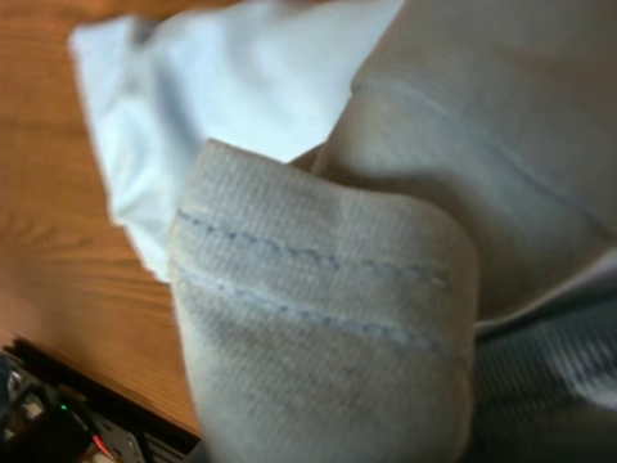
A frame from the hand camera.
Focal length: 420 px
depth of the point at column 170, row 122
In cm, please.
21.6 centimeters

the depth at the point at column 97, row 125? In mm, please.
245 millimeters

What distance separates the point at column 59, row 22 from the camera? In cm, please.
22.5 centimeters

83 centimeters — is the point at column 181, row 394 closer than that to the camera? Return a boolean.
true

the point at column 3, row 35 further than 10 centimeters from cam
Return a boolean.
true

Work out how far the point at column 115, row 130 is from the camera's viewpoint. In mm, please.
238 millimeters

